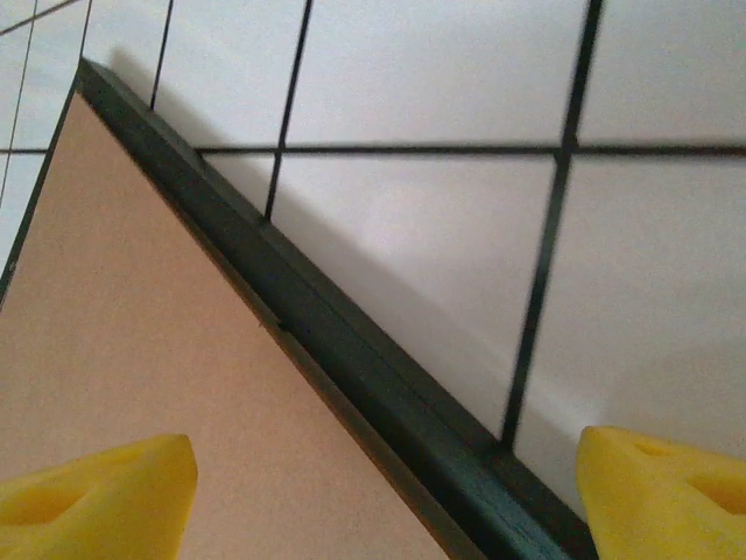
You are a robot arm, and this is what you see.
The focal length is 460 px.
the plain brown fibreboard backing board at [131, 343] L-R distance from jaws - left: 10 centimeters
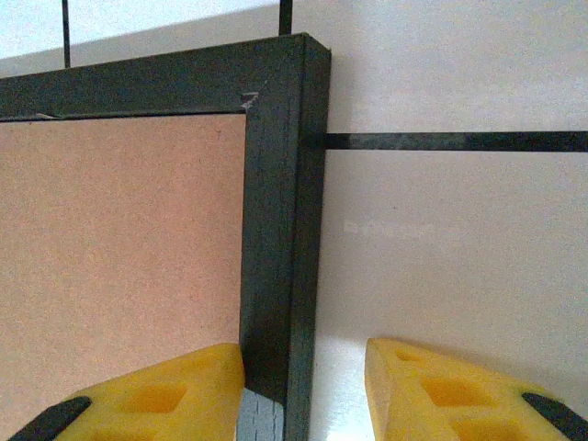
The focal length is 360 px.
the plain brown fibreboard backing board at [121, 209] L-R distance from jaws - left: 6 centimeters
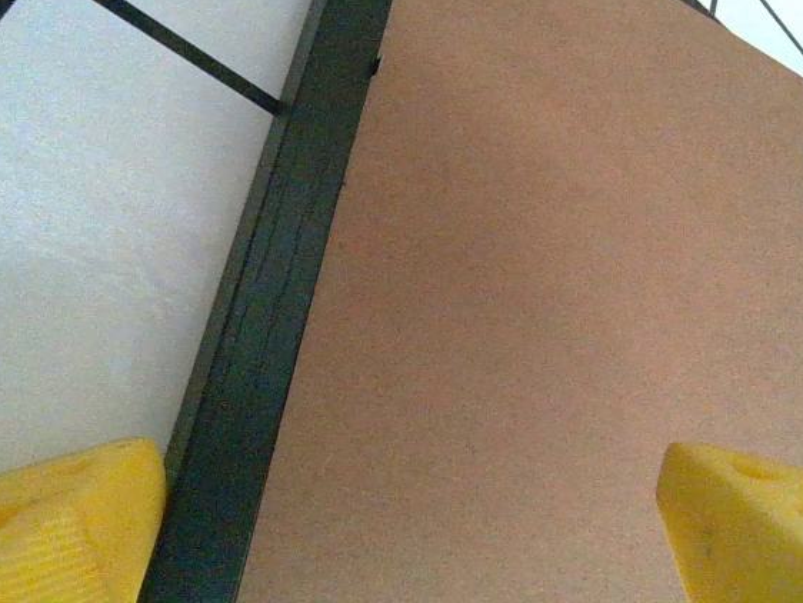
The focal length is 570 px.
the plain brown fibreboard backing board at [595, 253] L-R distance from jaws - right: 6 centimeters
